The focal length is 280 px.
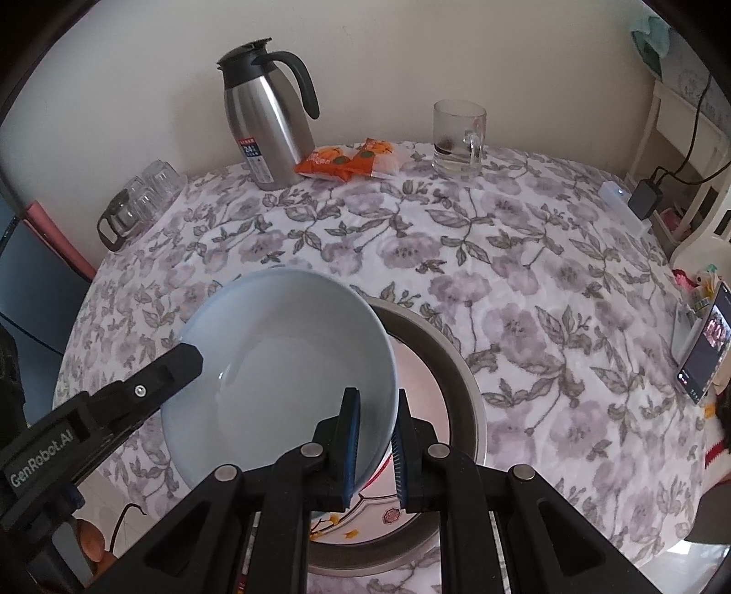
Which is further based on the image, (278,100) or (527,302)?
(278,100)

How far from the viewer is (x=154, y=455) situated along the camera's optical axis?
25.5cm

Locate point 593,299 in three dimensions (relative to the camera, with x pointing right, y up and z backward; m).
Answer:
(0.276, 0.027, -0.267)

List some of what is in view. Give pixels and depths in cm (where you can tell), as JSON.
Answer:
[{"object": "steel thermos jug", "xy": [265, 124], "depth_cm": 33.1}, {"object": "floral-clothed tabletop", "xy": [526, 274], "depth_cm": 29.6}, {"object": "glass mug", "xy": [459, 137]}, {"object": "steel basin", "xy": [462, 389], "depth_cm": 19.5}, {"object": "pale blue bowl", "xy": [283, 366], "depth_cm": 14.9}]

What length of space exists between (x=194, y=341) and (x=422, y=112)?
543mm

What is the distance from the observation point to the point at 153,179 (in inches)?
17.35

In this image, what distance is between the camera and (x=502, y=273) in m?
0.302

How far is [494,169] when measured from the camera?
15.40 inches

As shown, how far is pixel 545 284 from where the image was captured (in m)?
0.286

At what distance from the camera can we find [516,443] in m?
0.220

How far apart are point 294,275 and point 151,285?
0.443m

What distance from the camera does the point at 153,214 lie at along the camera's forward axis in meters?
0.460

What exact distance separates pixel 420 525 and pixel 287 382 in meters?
0.137

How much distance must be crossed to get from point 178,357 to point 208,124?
2.114 ft

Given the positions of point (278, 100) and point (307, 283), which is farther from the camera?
point (278, 100)

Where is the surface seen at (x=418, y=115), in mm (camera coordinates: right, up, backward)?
(92, 400, -432)

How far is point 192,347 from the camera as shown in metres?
0.119

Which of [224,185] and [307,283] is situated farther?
[224,185]
